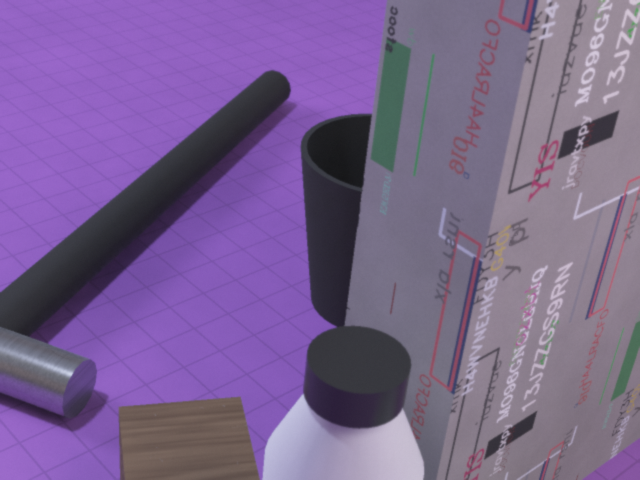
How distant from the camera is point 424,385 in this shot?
0.340 meters

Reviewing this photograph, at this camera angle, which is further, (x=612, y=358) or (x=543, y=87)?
(x=612, y=358)

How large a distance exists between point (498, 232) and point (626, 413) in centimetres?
18.3

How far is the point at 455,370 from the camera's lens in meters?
0.325

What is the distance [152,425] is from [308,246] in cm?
15.6

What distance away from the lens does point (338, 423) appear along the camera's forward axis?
290mm

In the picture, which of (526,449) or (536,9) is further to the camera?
(526,449)

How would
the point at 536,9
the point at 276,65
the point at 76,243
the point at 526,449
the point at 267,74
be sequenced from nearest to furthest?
the point at 536,9 → the point at 526,449 → the point at 76,243 → the point at 267,74 → the point at 276,65

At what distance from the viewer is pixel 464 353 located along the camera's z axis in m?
0.321

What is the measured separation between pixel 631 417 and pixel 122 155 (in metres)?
0.351

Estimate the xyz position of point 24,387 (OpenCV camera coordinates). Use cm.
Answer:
(-12.6, 6.3, 44.2)

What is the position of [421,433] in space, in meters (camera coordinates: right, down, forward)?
(0.034, 0.065, 0.349)

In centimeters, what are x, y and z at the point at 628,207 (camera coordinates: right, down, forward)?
(10.4, -1.1, 35.0)

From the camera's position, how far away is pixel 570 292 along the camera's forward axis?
0.351 m

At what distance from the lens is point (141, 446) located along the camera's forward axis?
0.377m

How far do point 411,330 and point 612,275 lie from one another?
82 mm

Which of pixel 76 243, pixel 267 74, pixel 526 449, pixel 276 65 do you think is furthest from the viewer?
pixel 276 65

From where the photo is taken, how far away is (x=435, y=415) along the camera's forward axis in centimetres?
34.0

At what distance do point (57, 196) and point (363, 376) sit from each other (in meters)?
0.360

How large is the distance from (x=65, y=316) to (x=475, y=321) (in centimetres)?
26.1

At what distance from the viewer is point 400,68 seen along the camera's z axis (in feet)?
0.994

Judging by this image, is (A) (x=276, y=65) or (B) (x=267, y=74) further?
(A) (x=276, y=65)

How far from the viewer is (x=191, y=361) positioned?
491 mm
